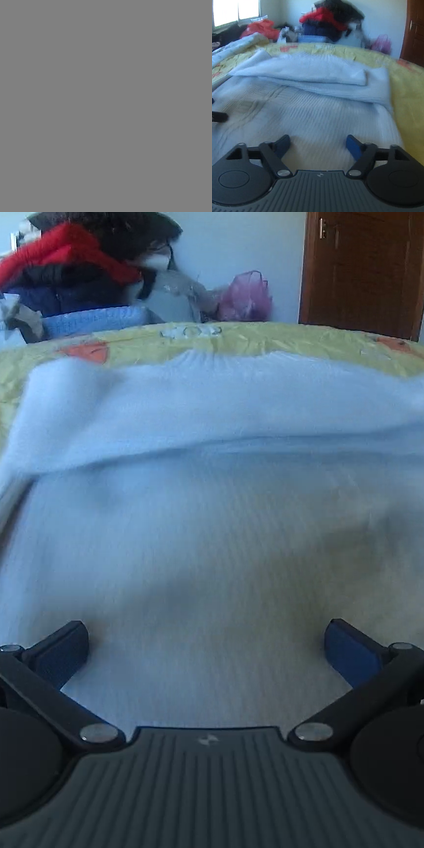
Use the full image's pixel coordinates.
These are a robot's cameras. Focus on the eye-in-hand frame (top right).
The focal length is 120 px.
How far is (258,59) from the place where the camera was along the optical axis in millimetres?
351

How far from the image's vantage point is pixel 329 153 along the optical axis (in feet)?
0.437

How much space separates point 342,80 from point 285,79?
0.404 ft

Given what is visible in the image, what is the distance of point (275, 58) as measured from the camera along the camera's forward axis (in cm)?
37.9

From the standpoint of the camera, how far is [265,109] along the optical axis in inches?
7.49

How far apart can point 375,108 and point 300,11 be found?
2.680 metres

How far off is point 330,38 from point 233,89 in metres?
1.502

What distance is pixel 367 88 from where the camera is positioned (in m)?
0.218

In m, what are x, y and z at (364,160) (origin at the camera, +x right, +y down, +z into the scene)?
(0.029, 0.034, 0.068)

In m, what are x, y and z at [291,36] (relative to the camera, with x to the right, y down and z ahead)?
(-0.199, -0.515, 0.775)

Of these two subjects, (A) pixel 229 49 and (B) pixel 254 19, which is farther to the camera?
(B) pixel 254 19

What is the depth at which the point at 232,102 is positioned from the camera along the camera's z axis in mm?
207

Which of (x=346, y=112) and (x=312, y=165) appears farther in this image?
(x=346, y=112)

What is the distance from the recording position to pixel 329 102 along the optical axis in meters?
0.203

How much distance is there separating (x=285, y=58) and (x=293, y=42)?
0.532 m

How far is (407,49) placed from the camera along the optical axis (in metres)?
1.469

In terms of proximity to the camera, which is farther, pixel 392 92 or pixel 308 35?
pixel 308 35
